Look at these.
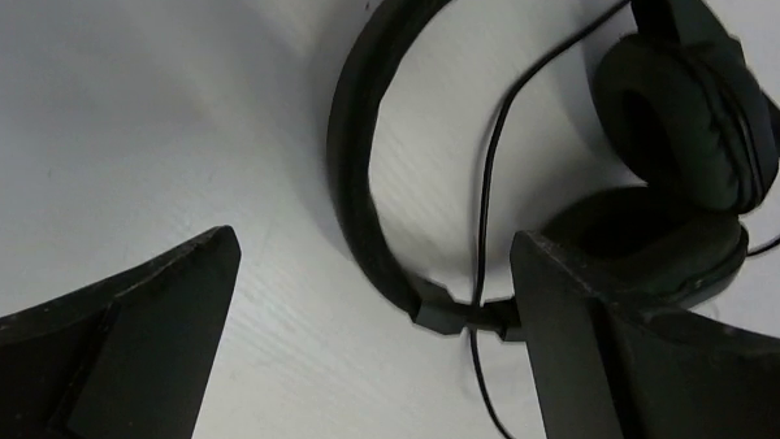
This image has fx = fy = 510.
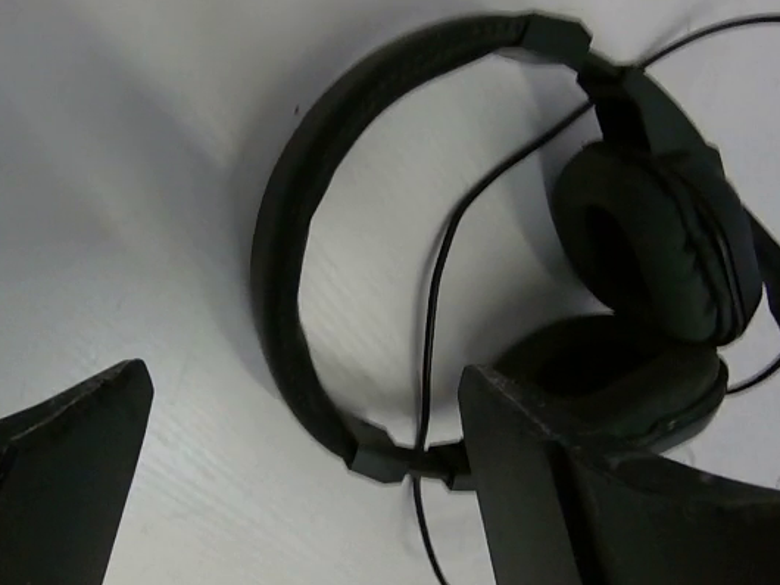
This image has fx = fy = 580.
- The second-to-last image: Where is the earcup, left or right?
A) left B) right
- B
